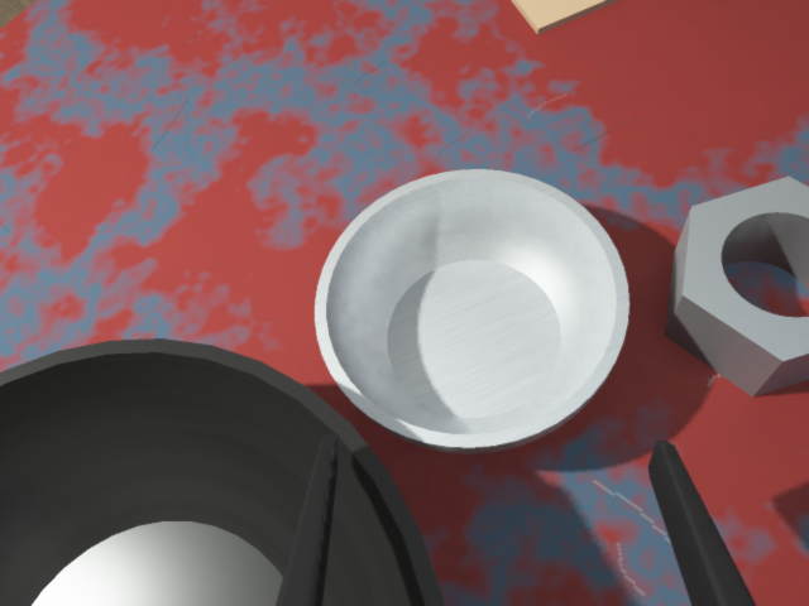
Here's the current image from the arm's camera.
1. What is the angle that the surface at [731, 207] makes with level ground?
0 degrees
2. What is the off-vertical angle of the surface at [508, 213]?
24 degrees
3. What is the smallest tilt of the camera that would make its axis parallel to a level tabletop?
61 degrees
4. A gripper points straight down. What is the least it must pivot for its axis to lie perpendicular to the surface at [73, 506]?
41 degrees
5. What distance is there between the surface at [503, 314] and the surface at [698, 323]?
4.3 cm
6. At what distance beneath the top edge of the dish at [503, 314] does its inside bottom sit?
2.0 cm
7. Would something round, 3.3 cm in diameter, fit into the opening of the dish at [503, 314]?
yep
